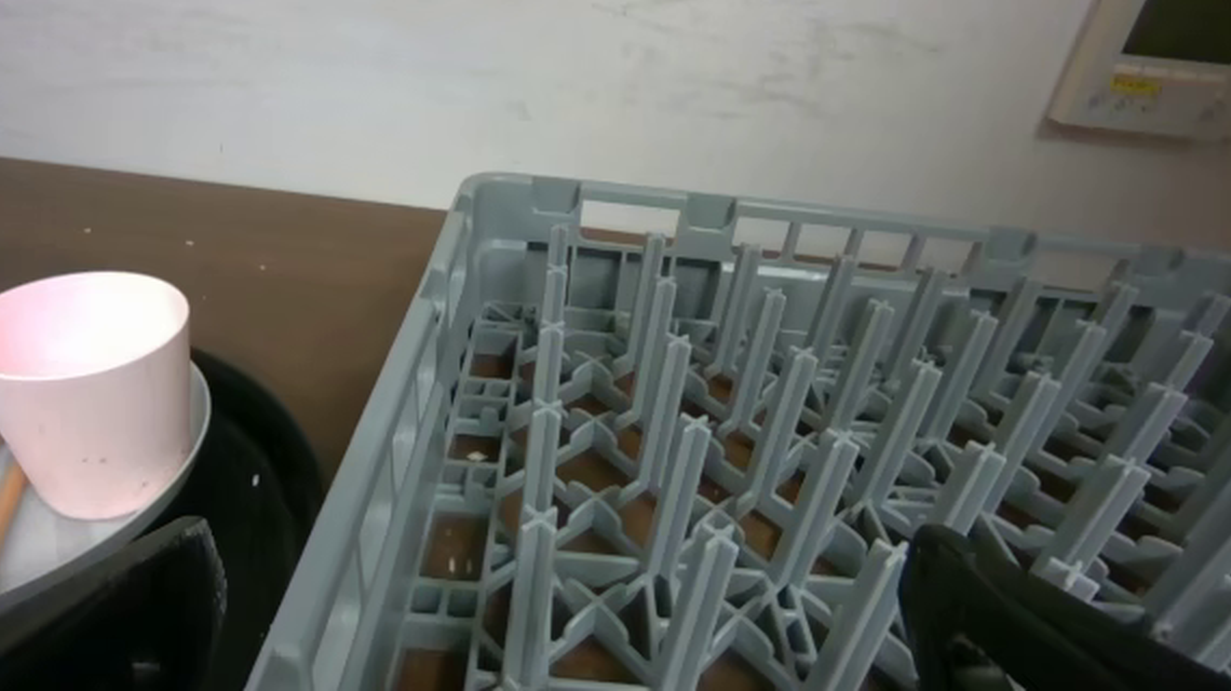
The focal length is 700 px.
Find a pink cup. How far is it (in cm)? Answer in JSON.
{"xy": [70, 346], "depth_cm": 29.1}
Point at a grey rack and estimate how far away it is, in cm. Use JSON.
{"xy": [910, 391], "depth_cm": 30.2}
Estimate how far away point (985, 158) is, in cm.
58.8
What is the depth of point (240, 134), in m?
0.617
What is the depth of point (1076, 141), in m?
0.578
